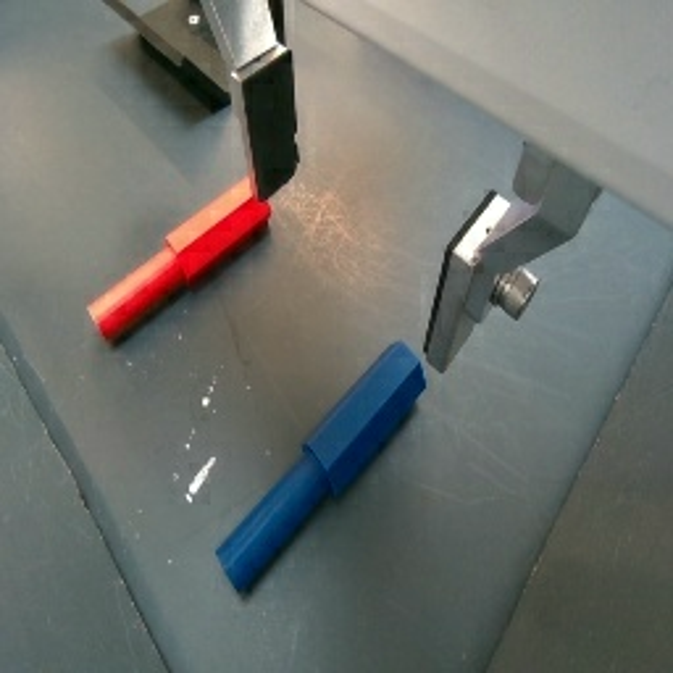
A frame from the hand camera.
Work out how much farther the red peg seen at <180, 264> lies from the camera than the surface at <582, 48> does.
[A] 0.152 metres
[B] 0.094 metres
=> [A] 0.152 metres
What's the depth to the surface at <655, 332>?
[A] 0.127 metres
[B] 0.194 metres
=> [B] 0.194 metres
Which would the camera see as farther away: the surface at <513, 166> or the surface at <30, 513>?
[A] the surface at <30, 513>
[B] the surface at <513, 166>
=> [B] the surface at <513, 166>
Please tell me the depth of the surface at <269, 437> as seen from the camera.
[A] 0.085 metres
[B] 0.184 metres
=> [B] 0.184 metres
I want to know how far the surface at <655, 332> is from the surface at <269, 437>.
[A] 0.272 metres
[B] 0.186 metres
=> [B] 0.186 metres
